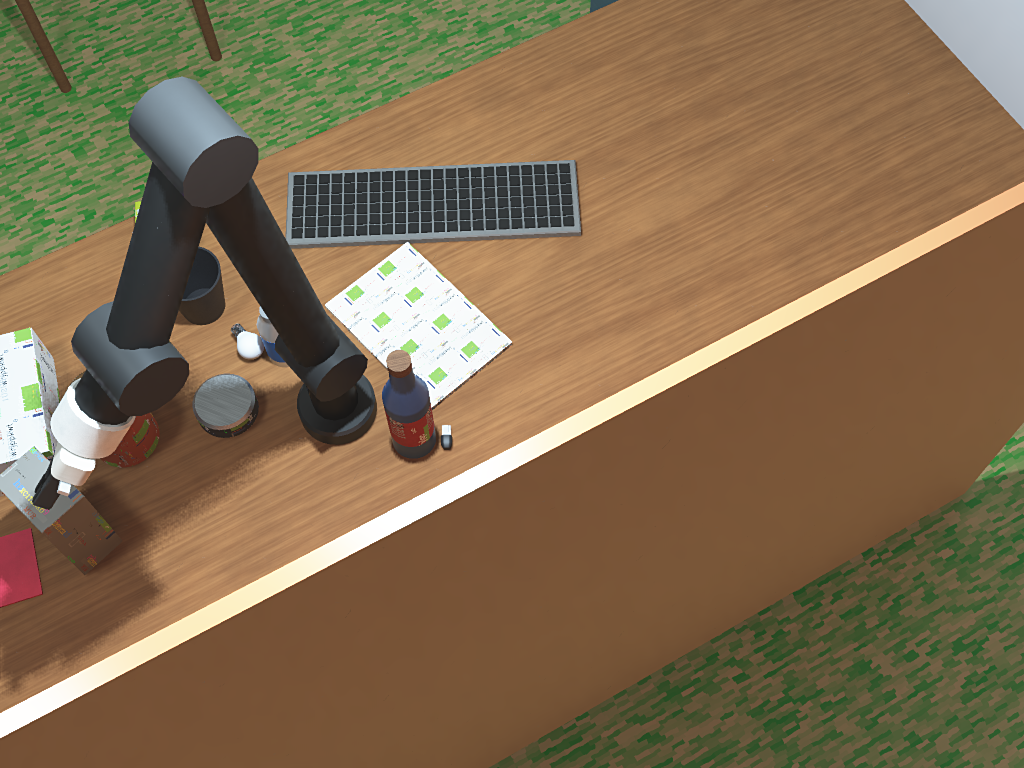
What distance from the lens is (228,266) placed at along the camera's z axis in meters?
1.867

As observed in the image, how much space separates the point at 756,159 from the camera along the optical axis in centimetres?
193.9

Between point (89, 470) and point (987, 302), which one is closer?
point (89, 470)

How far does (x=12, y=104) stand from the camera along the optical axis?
317.2cm

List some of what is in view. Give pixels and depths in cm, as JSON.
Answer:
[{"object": "box", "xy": [65, 517], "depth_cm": 153.2}, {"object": "bulb", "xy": [247, 342], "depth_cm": 176.8}]

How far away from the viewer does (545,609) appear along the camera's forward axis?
169.0 cm

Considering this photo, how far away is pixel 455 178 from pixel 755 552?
2.543ft

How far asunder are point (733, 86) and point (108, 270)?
99.4 cm

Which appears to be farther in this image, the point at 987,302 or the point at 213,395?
the point at 213,395

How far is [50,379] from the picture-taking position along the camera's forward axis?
1750 millimetres

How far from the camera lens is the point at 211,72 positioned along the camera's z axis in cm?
320.9

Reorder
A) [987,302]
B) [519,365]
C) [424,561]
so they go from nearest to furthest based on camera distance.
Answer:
[424,561] < [987,302] < [519,365]

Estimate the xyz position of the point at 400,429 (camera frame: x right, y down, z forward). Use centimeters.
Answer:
(-14.4, 5.9, 164.5)

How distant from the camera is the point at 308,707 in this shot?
1499mm

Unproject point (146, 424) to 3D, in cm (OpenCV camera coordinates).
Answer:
(-48.3, 5.3, 168.4)

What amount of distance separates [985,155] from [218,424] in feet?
3.951

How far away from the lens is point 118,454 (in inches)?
66.22

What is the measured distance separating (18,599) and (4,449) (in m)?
0.194
